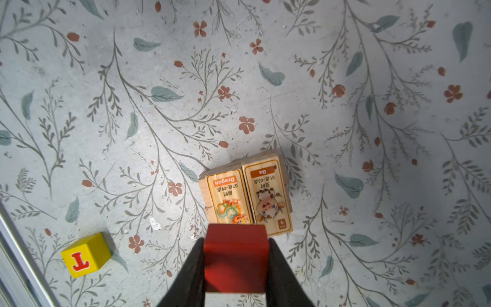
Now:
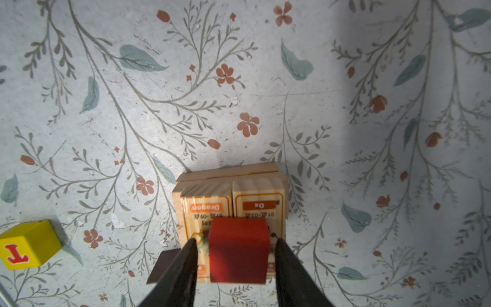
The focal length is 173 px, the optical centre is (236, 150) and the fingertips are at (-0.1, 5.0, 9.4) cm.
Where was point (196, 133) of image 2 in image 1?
[209, 138]
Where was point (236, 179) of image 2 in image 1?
[244, 163]
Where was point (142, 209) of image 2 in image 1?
[174, 209]
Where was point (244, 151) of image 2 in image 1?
[247, 145]
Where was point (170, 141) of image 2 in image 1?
[190, 148]
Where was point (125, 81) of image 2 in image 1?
[155, 111]
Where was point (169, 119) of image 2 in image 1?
[189, 131]
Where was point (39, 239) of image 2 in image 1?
[96, 247]
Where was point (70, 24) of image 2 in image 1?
[119, 81]
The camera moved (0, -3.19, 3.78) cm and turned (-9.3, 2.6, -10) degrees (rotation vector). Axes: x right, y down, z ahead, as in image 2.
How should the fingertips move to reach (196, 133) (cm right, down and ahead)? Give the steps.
In image 1: (209, 138)
Lens distortion: small
Without the rotation = (209, 138) rotated by (9.3, -2.6, 10) degrees = (205, 104)
Disparity in y = 104 - 133 = -29 px
Pixels from centre = 104 - 150 = -46 px
Depth = (focal length × move down - pixels from centre × move ahead) / disparity = (173 × (-3.19) - (-46) × 3.78) / (-29) = (-551.87 - (-173.88)) / (-29) = -377.99 / (-29) = 13.0 cm
Right of the camera = (x - centre x) × depth / focal length = (196 - 236) × 13.0 / 173 = -3.0 cm
Down from the camera = (y - centre y) × depth / focal length = (133 - 150) × 13.0 / 173 = -1.3 cm
Offset = (right, down, depth) - fingertips = (-3.0, -1.3, 13.0) - (-0.1, 5.0, 9.4) = (-2.9, -6.3, 3.6) cm
If I closed now, would that point be between the fingertips? no
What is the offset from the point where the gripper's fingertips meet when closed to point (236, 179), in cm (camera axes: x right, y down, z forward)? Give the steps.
In image 1: (244, 163)
Lens distortion: small
Without the rotation = (244, 163) rotated by (9.3, -2.6, 10) degrees = (236, 136)
Disparity in y = 136 - 179 = -43 px
Pixels from centre = 136 - 150 = -14 px
Depth = (focal length × move down - pixels from centre × move ahead) / disparity = (173 × (-3.19) - (-14) × 3.78) / (-43) = (-551.87 - (-52.92)) / (-43) = -498.95 / (-43) = 11.6 cm
Right of the camera = (x - centre x) × depth / focal length = (236 - 236) × 11.6 / 173 = 0.0 cm
Down from the camera = (y - centre y) × depth / focal length = (179 - 150) × 11.6 / 173 = 1.9 cm
Offset = (right, down, depth) - fingertips = (0.0, 1.9, 11.6) - (-0.1, 5.0, 9.4) = (0.1, -3.1, 2.2) cm
If I closed now, would that point be between the fingertips? no
